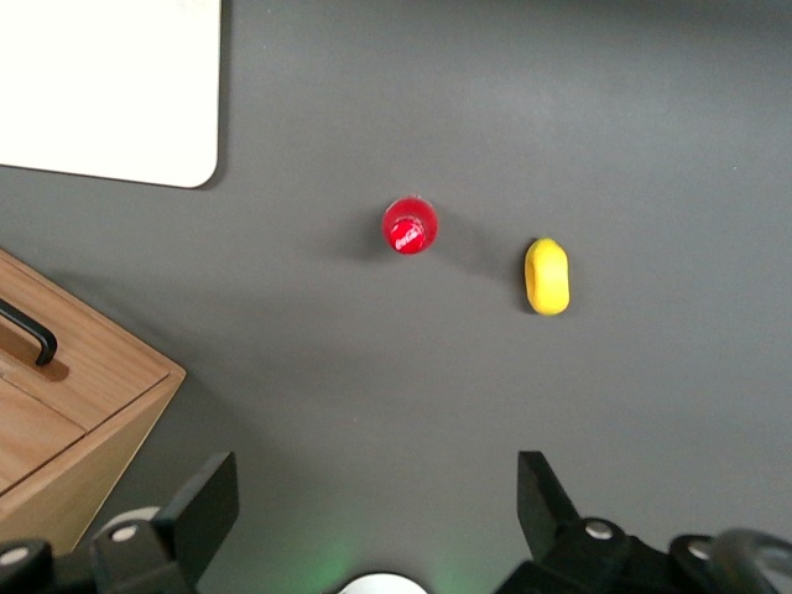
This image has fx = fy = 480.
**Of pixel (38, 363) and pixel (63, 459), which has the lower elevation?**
pixel (38, 363)

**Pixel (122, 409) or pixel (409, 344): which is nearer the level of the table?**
pixel (409, 344)

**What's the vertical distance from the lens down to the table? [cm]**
54.6

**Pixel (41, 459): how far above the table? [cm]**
21.5

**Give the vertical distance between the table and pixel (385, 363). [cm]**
0.0

